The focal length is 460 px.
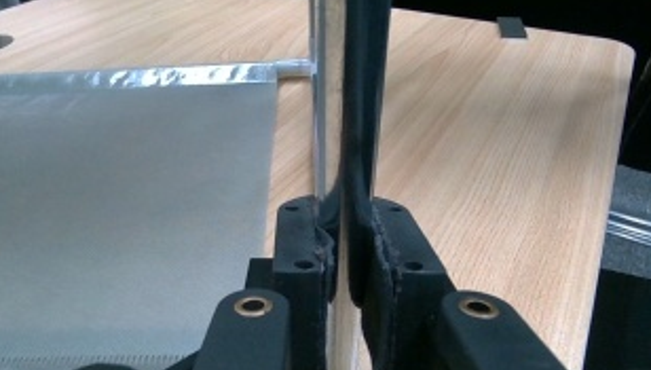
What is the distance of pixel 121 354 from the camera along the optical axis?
164 mm

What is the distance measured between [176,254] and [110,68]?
0.228 metres

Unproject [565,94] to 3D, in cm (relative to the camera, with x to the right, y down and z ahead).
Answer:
(16.3, -6.2, 32.8)

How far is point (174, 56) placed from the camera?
1.269 feet

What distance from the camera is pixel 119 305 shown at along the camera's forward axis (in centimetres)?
18.1

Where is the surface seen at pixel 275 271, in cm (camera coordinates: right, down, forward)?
(-0.8, 1.5, 7.7)

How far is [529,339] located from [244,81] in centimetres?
31.1

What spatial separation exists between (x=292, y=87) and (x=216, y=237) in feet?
0.524

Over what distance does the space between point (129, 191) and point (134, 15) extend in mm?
307

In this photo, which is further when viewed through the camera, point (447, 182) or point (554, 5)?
point (554, 5)

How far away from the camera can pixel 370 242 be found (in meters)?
0.091

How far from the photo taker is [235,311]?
6.8 centimetres

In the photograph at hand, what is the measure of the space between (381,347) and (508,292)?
0.417 ft

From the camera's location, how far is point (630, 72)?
356 millimetres

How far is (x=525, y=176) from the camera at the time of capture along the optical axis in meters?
0.254

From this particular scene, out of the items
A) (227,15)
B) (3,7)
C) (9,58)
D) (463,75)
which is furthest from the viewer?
(3,7)

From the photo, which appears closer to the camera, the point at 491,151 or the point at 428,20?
the point at 491,151

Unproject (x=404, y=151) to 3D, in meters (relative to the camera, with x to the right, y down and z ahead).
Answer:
(0.045, -0.019, 0.272)

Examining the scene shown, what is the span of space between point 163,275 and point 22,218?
0.091 m

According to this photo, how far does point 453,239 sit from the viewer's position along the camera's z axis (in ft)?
0.705

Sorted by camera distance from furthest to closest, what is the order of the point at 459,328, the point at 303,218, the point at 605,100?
the point at 605,100, the point at 303,218, the point at 459,328

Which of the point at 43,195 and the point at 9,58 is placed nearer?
the point at 43,195

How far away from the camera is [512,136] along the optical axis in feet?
0.939
